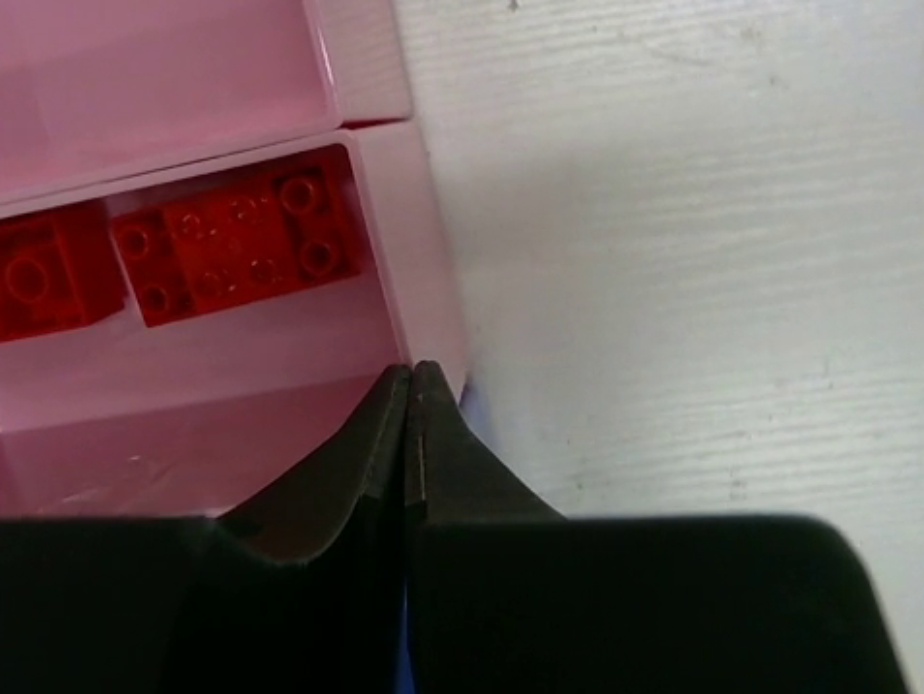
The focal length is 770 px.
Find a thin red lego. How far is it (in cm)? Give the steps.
Position in the image: (268, 235)
Edge pixels: (226, 183), (256, 299)
Size in the image = √((256 - 226)² + (299 - 183)²) = 120 px
True size ≈ 3.1 cm
Distance = focal length × true size / size in the image = 770 × 3.1 / 120 = 19.9 cm
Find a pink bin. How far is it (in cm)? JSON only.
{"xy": [117, 8], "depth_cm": 21.0}
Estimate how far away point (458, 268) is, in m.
0.214
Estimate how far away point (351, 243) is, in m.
0.196
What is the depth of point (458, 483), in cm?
8.7
